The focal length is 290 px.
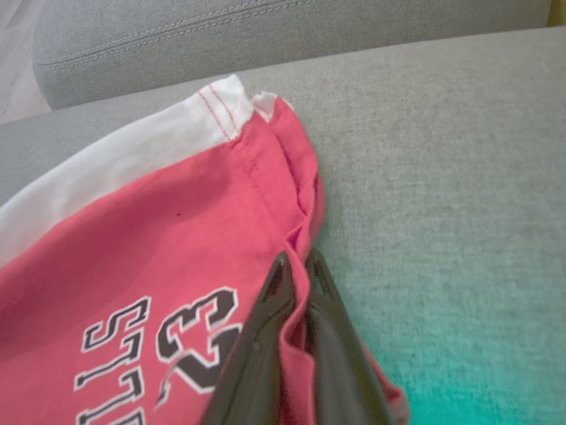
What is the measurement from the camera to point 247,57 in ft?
0.971

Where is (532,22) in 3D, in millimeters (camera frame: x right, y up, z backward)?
(220, 169, -251)

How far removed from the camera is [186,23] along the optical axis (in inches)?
11.32

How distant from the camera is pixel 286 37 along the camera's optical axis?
279mm

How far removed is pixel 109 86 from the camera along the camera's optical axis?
33.4cm

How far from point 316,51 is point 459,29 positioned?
12.8 centimetres

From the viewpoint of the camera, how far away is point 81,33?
0.324 meters

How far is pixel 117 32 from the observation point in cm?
30.9

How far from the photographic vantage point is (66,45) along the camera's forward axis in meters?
0.331

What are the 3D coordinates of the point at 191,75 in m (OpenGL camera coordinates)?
(-0.094, 0.141, -0.314)

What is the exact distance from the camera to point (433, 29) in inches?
10.33

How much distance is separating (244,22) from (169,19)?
7.5 centimetres

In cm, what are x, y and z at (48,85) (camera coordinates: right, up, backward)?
(-27.3, 14.8, -35.3)

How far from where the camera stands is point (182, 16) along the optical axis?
0.288m
